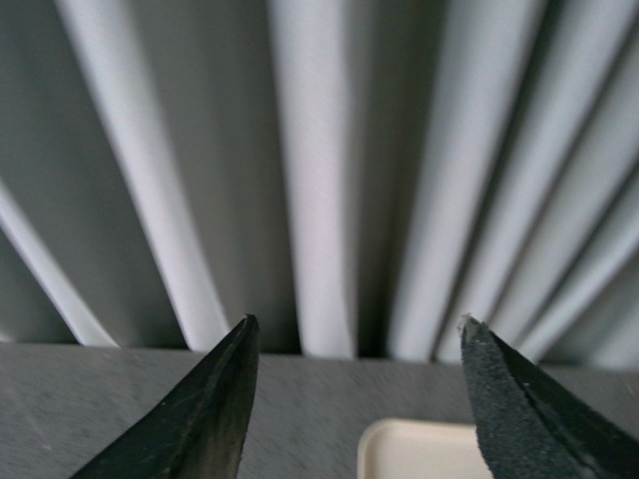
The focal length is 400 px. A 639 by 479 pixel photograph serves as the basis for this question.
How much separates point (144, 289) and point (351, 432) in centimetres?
26.4

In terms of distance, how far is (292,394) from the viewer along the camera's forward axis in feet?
1.329

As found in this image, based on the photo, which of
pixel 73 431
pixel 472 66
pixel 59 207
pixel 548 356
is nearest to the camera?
pixel 472 66

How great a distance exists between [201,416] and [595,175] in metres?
0.305

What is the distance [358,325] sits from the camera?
1.444ft

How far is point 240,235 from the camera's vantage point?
0.359 meters

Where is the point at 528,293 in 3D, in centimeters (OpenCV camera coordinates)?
(18.8, 4.4, 35.5)

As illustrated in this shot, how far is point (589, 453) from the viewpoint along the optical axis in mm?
60

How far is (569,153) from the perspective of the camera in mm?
262

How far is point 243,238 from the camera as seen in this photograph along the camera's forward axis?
0.363m

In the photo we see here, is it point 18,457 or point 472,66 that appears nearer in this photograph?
point 472,66

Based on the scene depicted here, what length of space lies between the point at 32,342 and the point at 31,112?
11.87 inches

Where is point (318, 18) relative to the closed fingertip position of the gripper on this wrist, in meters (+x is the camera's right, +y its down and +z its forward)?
(-0.009, -0.144, 0.112)

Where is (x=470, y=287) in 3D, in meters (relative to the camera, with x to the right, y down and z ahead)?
(0.137, 0.038, 0.357)

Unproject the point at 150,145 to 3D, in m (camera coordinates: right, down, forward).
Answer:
(-0.115, -0.069, 0.272)

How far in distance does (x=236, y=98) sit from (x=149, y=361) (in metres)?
0.307

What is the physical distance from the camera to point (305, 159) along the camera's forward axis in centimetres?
28.0

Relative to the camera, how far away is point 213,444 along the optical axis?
0.070m

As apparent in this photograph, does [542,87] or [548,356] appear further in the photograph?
[548,356]

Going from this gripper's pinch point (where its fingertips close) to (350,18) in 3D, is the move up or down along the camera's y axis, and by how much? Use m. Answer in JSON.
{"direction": "up", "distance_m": 0.143}

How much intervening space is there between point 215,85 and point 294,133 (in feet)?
0.206

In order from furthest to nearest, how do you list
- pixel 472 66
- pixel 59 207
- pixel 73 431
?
pixel 73 431
pixel 59 207
pixel 472 66

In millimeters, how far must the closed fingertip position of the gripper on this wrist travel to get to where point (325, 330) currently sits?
324

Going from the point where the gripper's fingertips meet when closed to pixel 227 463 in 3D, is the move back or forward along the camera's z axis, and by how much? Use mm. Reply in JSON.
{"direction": "back", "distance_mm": 23}

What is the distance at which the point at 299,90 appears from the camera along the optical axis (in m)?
0.247

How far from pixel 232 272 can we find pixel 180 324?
0.389ft
